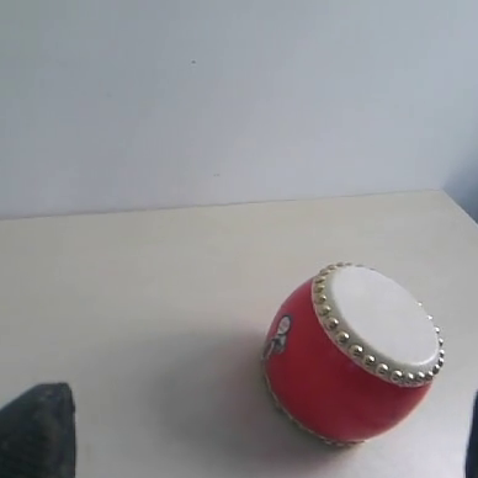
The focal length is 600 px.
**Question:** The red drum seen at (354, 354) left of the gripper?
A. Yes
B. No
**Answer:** B

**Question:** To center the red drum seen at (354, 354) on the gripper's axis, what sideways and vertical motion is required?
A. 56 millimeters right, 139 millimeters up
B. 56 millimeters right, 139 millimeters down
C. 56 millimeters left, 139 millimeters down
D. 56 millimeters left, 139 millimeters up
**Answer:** B

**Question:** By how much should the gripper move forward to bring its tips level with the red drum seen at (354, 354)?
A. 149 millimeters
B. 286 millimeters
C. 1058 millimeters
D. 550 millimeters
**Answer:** B

